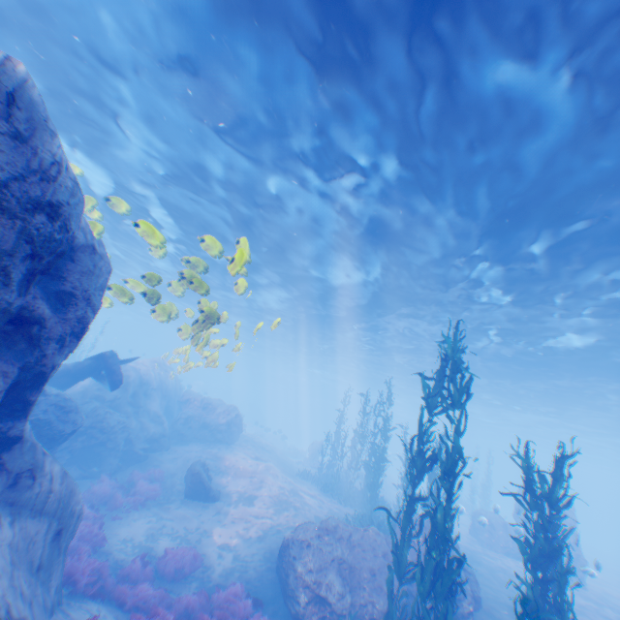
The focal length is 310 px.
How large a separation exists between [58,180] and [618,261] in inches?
678

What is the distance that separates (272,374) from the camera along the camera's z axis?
246ft

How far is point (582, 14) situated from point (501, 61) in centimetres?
146

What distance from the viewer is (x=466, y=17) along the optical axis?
684 centimetres

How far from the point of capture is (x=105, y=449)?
16.1 m

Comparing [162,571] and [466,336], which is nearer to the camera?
[162,571]

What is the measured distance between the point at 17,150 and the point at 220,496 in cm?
1636

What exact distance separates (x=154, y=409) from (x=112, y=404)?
112 inches

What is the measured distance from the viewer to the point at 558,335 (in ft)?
60.2

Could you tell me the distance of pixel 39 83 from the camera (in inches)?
479

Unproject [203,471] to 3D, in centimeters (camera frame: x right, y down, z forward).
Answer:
(-523, 795, 1528)

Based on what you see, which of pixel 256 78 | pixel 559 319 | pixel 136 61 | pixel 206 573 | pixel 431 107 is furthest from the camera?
pixel 559 319

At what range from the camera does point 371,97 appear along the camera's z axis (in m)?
8.98

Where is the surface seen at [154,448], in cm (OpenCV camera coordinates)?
(-949, 843, 1892)

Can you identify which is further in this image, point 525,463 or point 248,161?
point 248,161

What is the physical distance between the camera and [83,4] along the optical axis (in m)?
8.94

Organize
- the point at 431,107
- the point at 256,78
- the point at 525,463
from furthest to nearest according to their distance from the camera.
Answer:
the point at 256,78
the point at 431,107
the point at 525,463

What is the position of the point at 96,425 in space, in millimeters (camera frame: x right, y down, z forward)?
(-10664, 5780, 15477)

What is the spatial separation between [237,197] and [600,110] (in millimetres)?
13051

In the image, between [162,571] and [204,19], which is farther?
[162,571]

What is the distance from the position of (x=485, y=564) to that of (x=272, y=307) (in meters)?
22.3

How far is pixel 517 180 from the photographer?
395 inches

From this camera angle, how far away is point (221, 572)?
1113 centimetres
